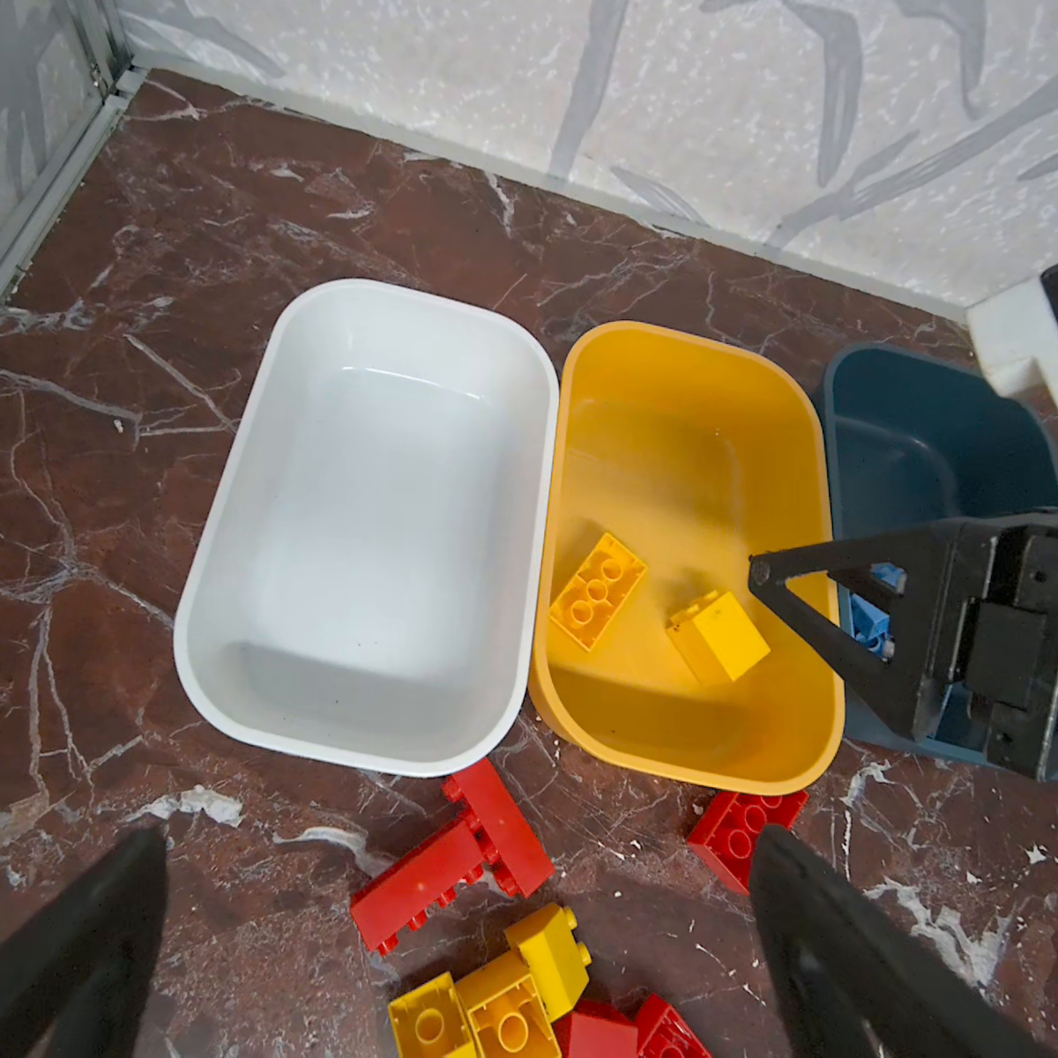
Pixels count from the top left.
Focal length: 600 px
Prompt: What gripper opening do I need for the yellow lego at (716, 637)?
Response: 4.2cm

Prompt: What's the distance to the dark teal rounded plastic tub at (933, 450) from the camera position?
Response: 44.6cm

Prompt: I'm trying to figure out if the yellow lego at (716, 637) or the yellow brick at (557, 960) is closer to the camera. Which?
Response: The yellow brick

